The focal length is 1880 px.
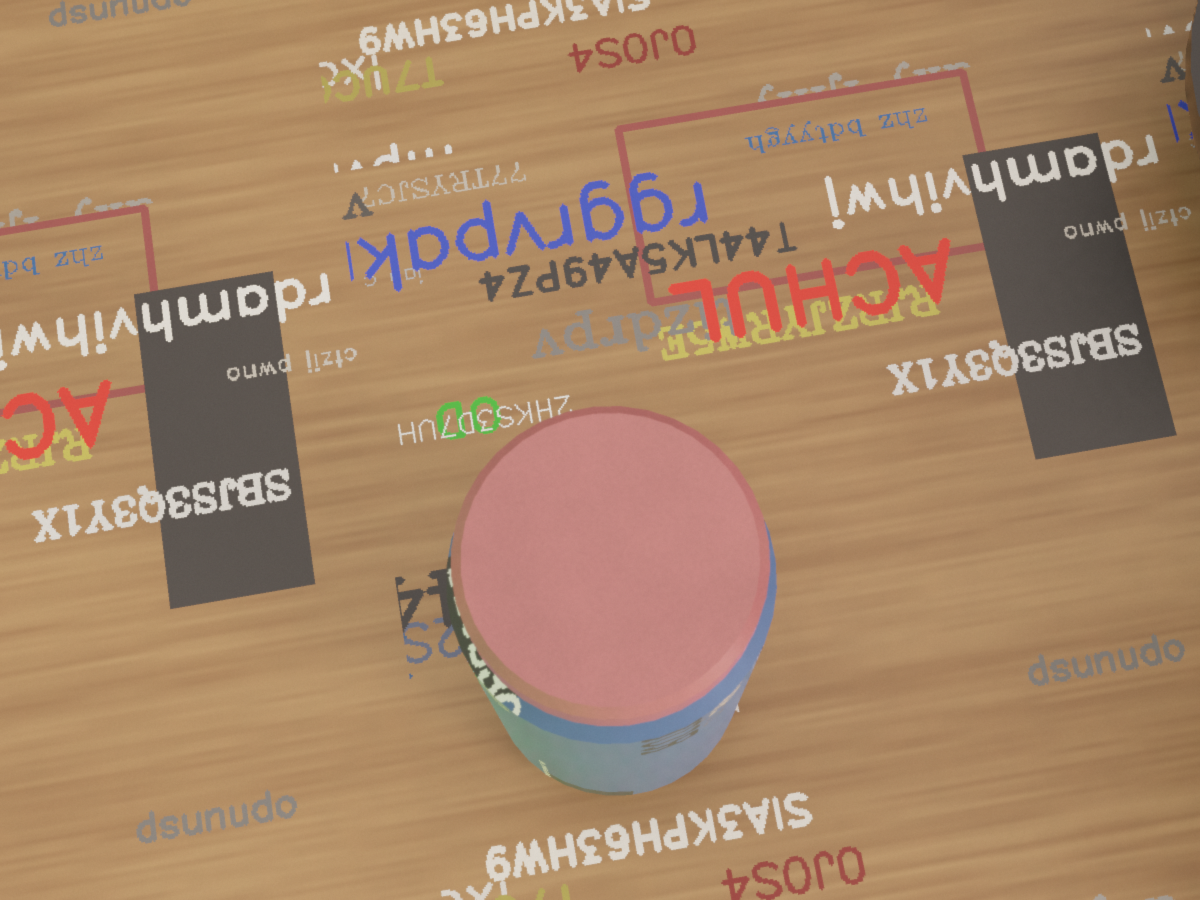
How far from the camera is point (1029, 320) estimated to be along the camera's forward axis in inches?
20.58

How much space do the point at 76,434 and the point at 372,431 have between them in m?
0.082

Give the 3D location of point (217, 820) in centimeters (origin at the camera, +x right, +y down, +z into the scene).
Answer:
(-10.0, 9.7, 49.1)

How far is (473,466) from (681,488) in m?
0.167

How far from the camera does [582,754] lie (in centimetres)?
38.9

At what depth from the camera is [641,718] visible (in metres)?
0.350

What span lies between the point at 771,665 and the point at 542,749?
10.5 cm

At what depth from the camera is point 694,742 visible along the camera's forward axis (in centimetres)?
41.0

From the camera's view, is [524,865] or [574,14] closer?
[524,865]

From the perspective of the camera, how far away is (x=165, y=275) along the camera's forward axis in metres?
0.530

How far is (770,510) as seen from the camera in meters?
0.510

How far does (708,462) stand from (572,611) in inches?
1.51

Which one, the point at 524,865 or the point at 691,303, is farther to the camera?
the point at 691,303

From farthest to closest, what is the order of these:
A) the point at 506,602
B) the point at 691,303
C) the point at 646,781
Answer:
the point at 691,303 → the point at 646,781 → the point at 506,602

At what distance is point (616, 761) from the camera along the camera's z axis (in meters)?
0.398

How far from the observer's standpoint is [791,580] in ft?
1.657

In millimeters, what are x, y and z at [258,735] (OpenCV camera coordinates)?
(-90, 75, 497)

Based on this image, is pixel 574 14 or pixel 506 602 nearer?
pixel 506 602

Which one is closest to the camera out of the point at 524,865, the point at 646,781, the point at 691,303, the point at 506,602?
the point at 506,602

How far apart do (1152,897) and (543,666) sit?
0.711 ft

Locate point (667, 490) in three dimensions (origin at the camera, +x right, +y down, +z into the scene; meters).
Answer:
(0.013, 0.008, 0.355)

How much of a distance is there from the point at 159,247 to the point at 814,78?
7.60 inches

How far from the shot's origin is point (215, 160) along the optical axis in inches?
21.22
